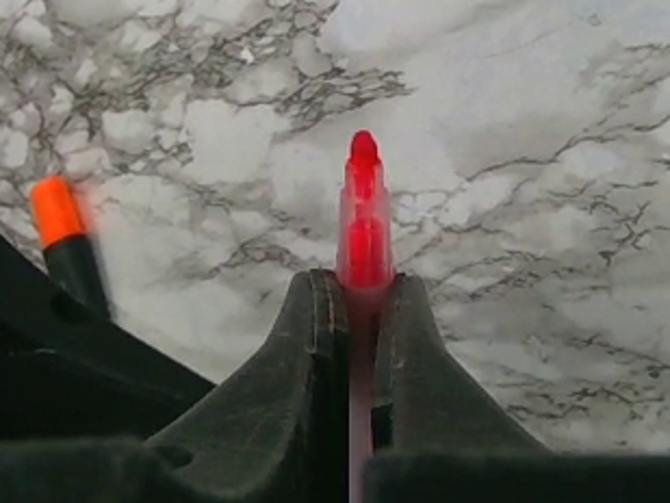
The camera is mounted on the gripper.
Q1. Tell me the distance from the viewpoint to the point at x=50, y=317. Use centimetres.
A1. 19.1 centimetres

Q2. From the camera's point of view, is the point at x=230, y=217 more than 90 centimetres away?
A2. No

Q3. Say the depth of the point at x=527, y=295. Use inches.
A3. 12.5 inches

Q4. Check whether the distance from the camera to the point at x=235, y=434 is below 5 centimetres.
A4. No

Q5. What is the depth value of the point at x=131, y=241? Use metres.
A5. 0.439 metres

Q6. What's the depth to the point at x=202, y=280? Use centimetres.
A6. 41.1 centimetres

